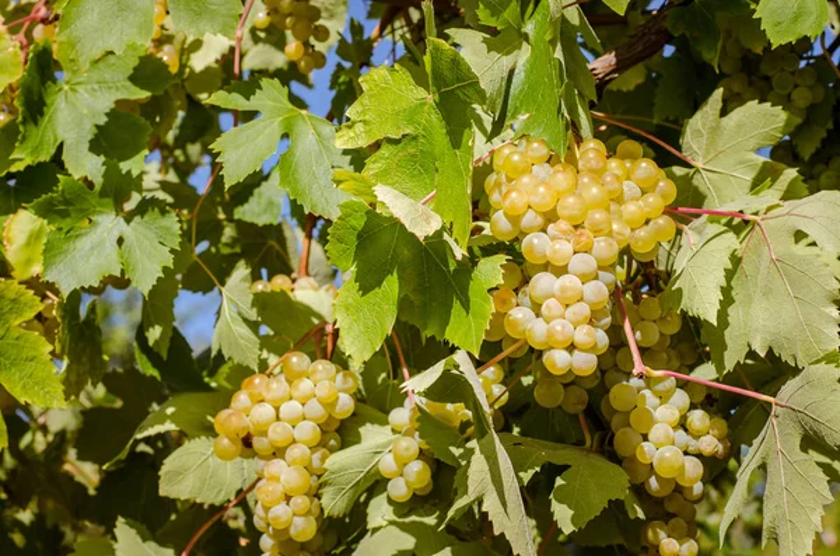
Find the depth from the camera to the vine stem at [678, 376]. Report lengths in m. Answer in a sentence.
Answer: I'd say 0.885 m.
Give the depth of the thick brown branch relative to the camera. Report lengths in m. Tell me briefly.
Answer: 1.023 m, roughly.
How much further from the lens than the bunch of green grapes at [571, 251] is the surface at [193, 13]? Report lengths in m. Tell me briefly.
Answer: Around 0.170 m deeper.
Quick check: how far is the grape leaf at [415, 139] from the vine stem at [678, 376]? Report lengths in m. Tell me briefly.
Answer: Roughly 0.226 m.
